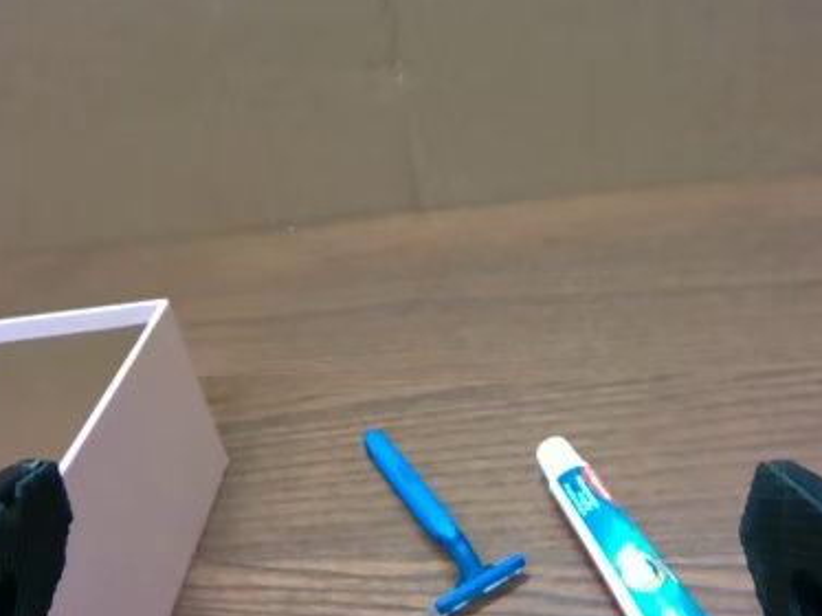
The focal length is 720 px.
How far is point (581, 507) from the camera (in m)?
0.29
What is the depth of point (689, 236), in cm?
52.0
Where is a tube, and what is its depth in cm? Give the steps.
Position in the image: (618, 551)
Edges: (595, 569), (640, 534)
Apparent span = sqrt((640 - 595)^2 + (569 - 534)^2) = 57 px
Physical span: about 2.2 cm
Distance from the camera = focal length * physical span / apparent span = 720 * 2.2 / 57 = 27.8 cm
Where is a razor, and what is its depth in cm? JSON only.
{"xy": [431, 522], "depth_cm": 30.4}
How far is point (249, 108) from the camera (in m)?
0.62
